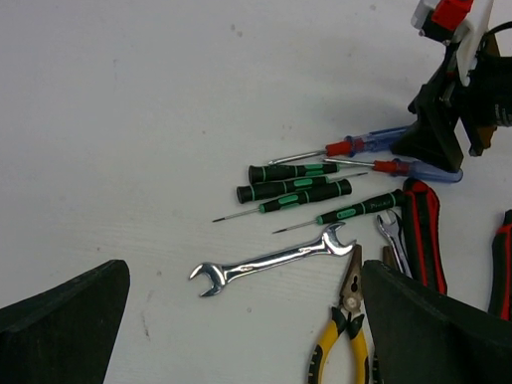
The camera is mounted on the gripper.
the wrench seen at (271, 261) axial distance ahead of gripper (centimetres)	13.2
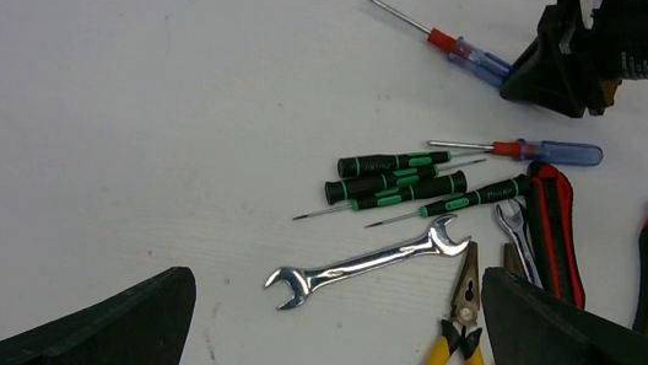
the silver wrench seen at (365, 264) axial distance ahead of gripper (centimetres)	13.3
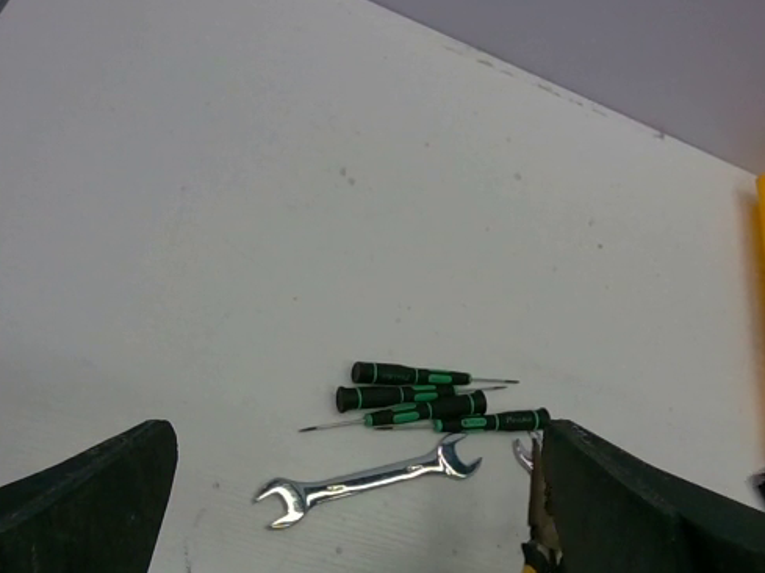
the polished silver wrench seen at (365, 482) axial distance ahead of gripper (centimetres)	12.5
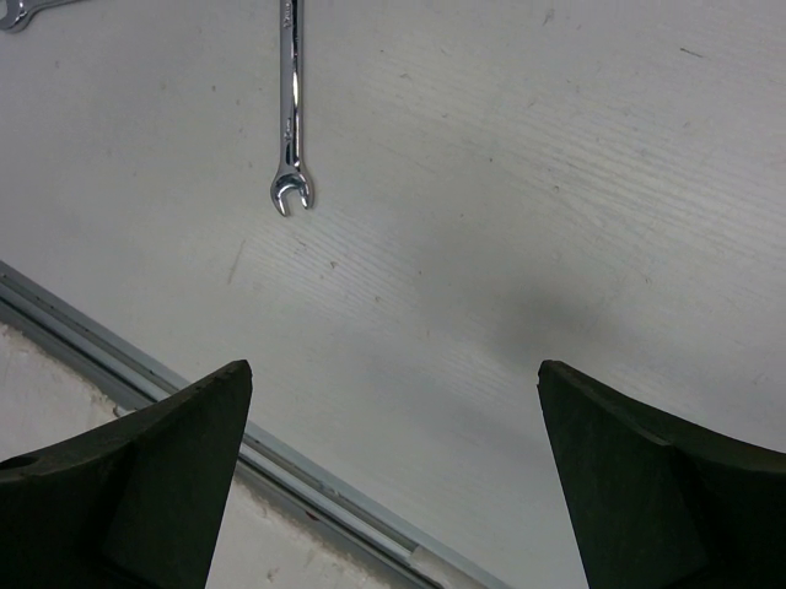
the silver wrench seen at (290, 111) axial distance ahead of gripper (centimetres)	16.7
